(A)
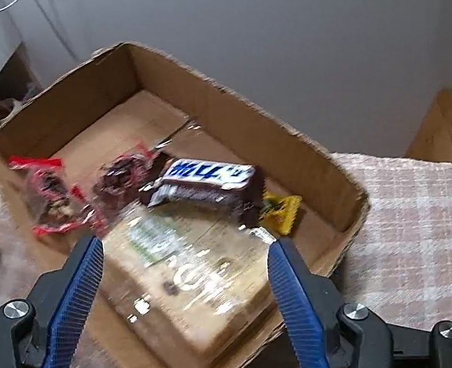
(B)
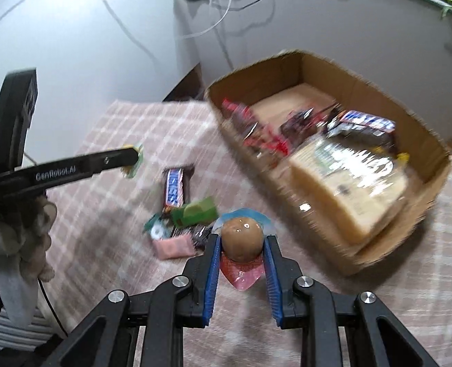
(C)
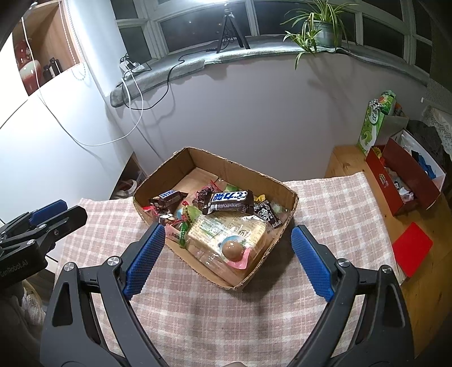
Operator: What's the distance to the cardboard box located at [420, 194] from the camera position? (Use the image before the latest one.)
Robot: 152 mm.
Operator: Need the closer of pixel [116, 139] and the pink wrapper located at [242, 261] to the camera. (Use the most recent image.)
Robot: The pink wrapper located at [242, 261].
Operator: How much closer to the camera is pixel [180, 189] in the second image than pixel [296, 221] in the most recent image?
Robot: 43 mm.
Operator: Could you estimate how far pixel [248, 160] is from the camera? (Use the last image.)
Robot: 809 mm.
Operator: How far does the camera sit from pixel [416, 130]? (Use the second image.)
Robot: 153 mm.
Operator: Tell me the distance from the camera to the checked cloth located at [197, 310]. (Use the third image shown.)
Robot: 208 mm.
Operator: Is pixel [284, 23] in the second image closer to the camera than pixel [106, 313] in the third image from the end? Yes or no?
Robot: No.
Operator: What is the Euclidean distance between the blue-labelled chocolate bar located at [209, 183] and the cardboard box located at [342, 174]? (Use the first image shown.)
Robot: 84 mm.
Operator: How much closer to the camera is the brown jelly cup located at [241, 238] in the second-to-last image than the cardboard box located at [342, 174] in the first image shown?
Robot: 95 mm.
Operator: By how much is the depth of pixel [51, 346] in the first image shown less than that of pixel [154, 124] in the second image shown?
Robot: 274 mm.
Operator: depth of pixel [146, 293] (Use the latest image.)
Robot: 233 mm.
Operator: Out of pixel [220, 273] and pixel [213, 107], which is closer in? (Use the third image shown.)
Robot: Pixel [220, 273].
